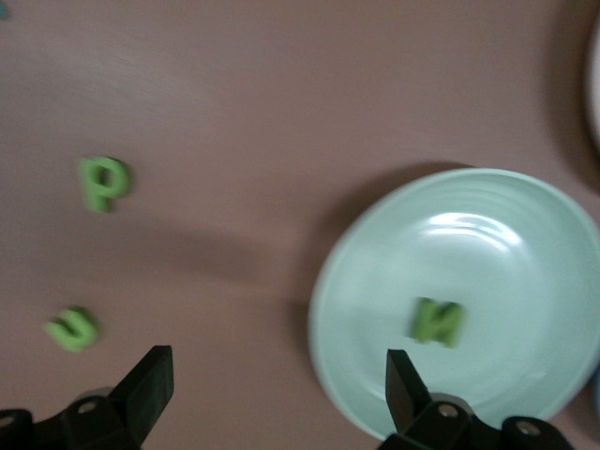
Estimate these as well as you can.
Compute the depth of the small green letter at pixel (105, 175) in camera coordinates. Report lengths in cm.
Answer: 22.3cm
Does the width of the small green letter at pixel (105, 175) exceed 1cm? (yes/no)
Answer: Yes
